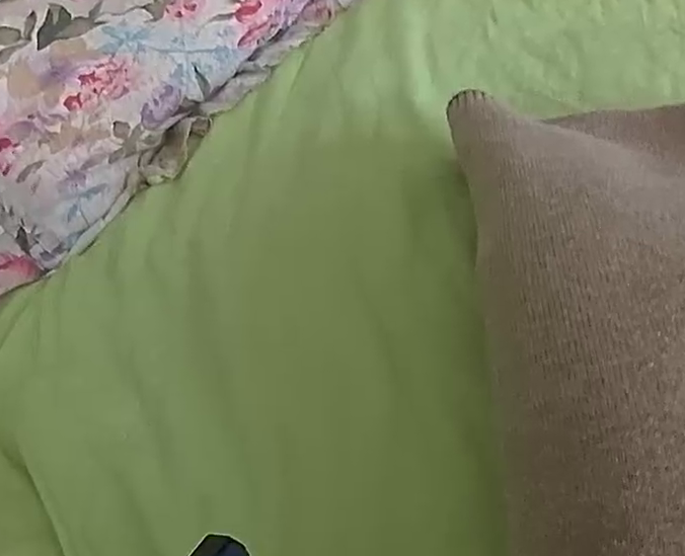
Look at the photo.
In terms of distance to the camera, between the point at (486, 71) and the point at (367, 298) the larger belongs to the point at (486, 71).
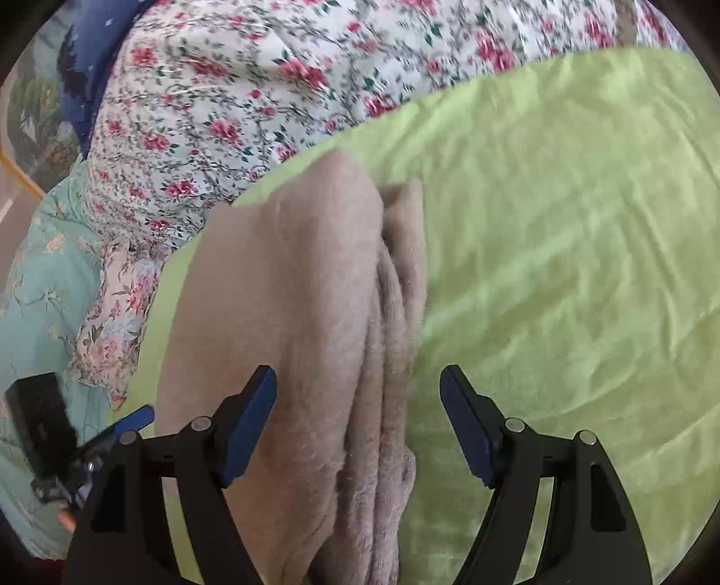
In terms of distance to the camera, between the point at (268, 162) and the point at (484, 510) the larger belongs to the point at (268, 162).
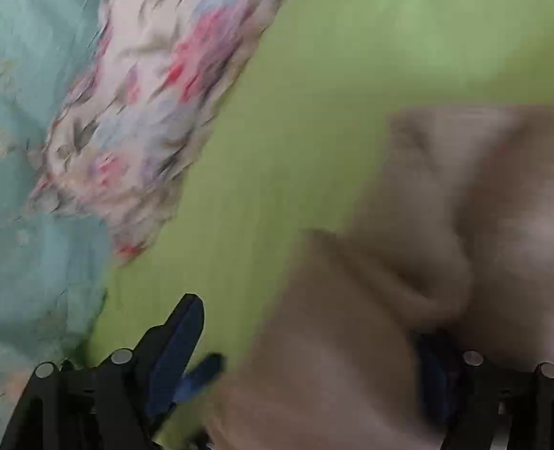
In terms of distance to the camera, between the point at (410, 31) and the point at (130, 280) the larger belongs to the point at (130, 280).
